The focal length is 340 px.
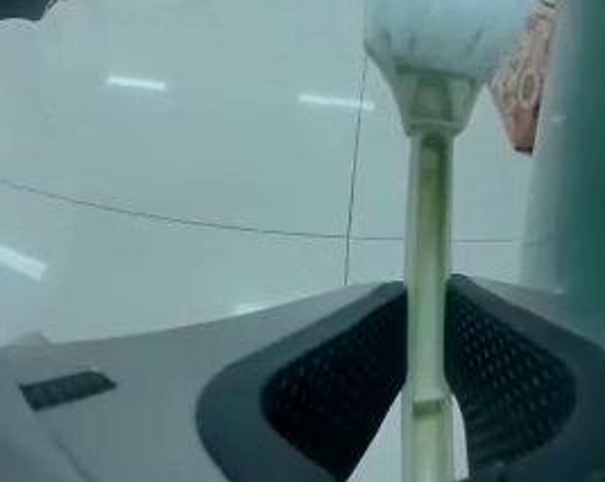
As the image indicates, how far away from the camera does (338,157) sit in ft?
2.437

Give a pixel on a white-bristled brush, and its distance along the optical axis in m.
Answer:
[431,200], 0.105 m

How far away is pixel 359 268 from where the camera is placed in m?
0.606

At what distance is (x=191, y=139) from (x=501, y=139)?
757 mm

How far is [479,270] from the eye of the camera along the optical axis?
57.1 cm

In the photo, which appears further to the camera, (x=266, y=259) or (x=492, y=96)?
(x=492, y=96)

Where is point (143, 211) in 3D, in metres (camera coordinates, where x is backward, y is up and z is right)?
(-0.692, 0.042, -0.304)

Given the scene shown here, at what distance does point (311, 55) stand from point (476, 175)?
650 millimetres

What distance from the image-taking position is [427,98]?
0.097 metres

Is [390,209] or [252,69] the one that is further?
[252,69]

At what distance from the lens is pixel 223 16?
3.787 ft

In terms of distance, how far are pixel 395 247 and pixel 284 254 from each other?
193mm

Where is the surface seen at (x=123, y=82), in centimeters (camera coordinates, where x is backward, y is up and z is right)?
(-93.2, 40.1, -53.8)

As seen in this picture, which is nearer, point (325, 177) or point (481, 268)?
point (481, 268)

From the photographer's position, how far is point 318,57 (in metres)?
0.974

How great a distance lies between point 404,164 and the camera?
0.720 m

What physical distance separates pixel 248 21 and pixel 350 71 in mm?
501

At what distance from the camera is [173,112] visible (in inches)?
33.58
